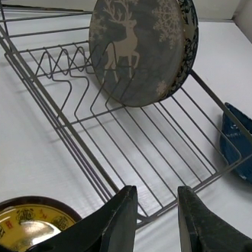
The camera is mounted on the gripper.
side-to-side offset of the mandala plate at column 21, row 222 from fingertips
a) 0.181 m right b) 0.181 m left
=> b
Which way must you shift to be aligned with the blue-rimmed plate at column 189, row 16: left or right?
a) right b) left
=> a
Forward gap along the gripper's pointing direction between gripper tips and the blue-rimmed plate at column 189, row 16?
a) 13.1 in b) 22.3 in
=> a
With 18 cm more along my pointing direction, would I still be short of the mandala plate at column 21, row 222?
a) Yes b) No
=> b
